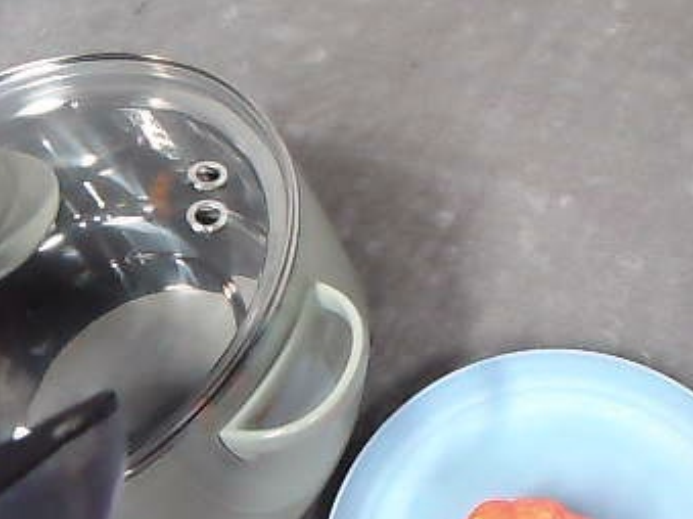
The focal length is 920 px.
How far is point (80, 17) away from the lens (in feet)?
2.35

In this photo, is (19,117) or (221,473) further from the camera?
(19,117)

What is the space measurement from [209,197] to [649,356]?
0.756 feet

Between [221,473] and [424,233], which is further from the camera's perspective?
[424,233]

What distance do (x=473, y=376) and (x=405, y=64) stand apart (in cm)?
24.9

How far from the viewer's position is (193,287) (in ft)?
1.69

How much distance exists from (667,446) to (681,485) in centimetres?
1.8

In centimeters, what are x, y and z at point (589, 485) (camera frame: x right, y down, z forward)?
(11.1, 10.4, 41.6)

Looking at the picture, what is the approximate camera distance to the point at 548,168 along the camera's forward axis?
20.70 inches

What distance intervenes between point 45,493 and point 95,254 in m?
0.40

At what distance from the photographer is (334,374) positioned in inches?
15.07

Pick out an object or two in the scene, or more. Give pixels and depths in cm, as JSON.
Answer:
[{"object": "plate", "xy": [644, 466], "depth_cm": 41.2}]

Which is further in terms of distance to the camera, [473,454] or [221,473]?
[473,454]

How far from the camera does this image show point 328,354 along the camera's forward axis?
1.239 feet

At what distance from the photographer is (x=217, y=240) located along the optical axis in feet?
1.56

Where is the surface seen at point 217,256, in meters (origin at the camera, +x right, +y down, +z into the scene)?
(-0.066, -0.002, 0.488)

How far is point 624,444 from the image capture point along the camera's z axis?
0.42m

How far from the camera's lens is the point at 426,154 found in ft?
1.82
